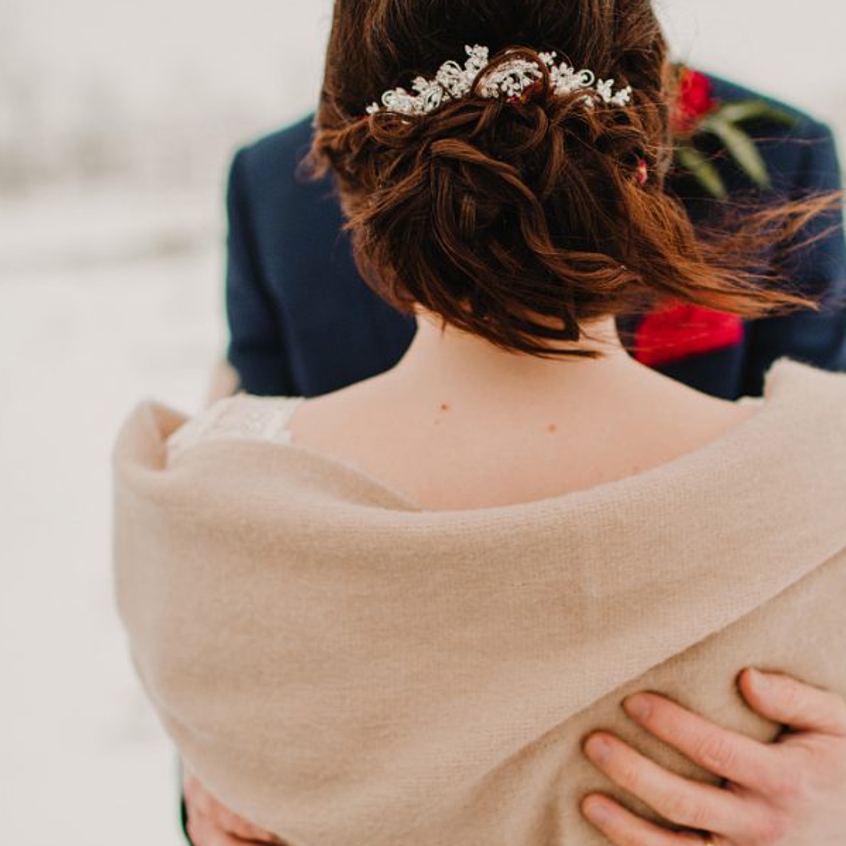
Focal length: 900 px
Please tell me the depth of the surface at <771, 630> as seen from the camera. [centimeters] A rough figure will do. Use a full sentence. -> Seen from the camera, the surface at <771, 630> lies at a depth of 40cm.
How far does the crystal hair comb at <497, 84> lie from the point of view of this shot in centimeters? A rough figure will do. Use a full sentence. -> From the viewpoint of this photo, the crystal hair comb at <497, 84> is 39cm away.
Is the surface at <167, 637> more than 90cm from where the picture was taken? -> No.
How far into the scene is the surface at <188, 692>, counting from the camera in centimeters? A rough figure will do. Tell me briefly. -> The surface at <188, 692> sits 43cm from the camera.
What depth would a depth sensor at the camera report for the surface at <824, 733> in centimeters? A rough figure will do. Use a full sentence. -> The surface at <824, 733> has a depth from the camera of 43cm.
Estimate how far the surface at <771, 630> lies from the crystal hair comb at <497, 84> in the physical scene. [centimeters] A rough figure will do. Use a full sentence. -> The surface at <771, 630> lies at a distance from the crystal hair comb at <497, 84> of about 27cm.
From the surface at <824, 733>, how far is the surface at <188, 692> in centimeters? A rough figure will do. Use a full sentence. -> The distance of the surface at <824, 733> from the surface at <188, 692> is about 31cm.
